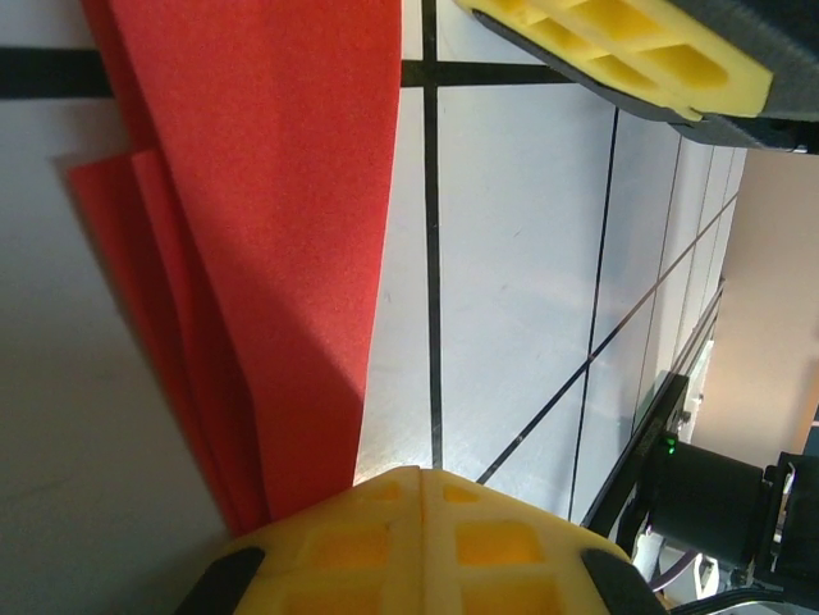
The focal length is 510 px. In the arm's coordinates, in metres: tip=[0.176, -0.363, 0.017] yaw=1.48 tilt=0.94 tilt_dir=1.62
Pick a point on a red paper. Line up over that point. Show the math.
Red paper: at (257, 245)
Going straight down, the gripper lands at: (381, 478)
Offset right in the picture: about -0.025 m
Offset up in the picture: about 0.051 m
Picture right, in the arm's axes = (cos(yaw), sin(yaw)) = (cos(1.48), sin(1.48)) = (0.091, 0.996)
Picture up, in the arm's axes = (-sin(yaw), cos(yaw)) = (-0.996, 0.091)
Move = offset right * picture right + offset up * picture up = -0.025 * (0.091, 0.996) + 0.051 * (-0.996, 0.091) = (-0.053, -0.020) m
Goal = tip + move = (0.176, -0.363) + (-0.053, -0.020) = (0.123, -0.383) m
Length of the move = sqrt((-0.053)^2 + (-0.020)^2) = 0.057 m
Lined up before moving (within 0.02 m)? 0.057 >= 0.02, so no
